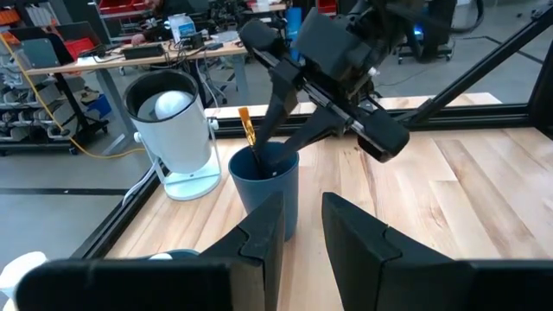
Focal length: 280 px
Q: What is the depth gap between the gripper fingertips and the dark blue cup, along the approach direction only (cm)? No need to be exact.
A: 19 cm in the pointing direction.
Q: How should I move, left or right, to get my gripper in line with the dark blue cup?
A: That's left.
